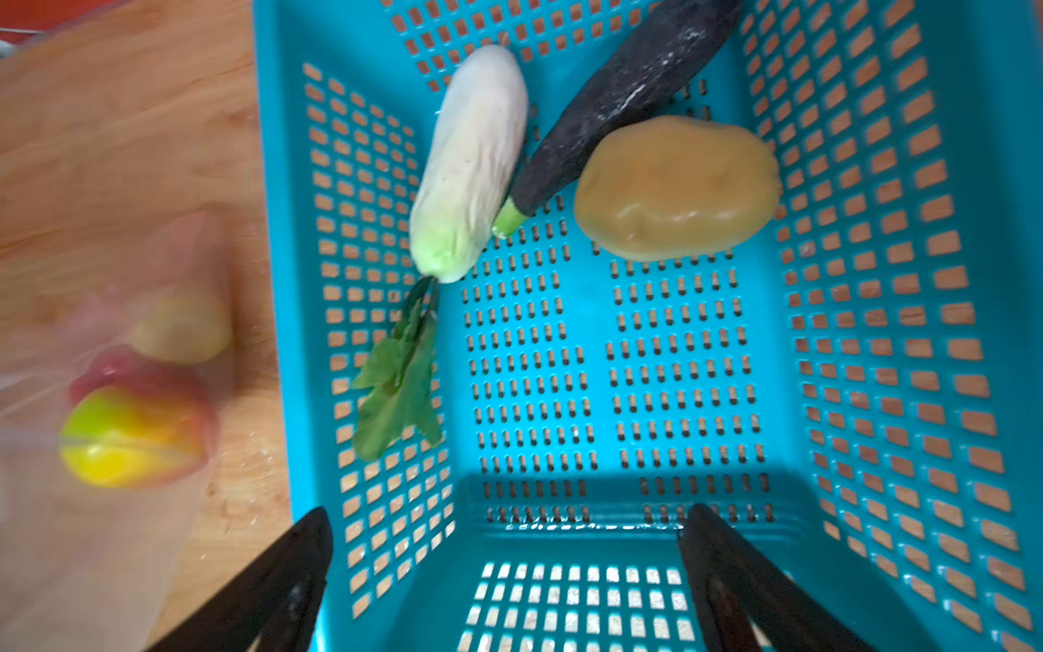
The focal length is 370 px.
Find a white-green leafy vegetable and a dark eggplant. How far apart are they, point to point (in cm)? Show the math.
White-green leafy vegetable: at (469, 169), depth ≈ 20.3 cm
Dark eggplant: at (610, 102), depth ≈ 19.7 cm
Difference in the image plane ≈ 8.3 cm
Depth difference = 20.3 - 19.7 = 0.6 cm
Distance = sqrt(difference in the image plane^2 + depth difference^2) = sqrt(8.3^2 + 0.6^2) = 8.3 cm
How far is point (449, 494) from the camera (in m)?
0.23
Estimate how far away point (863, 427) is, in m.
0.16
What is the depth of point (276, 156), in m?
0.17
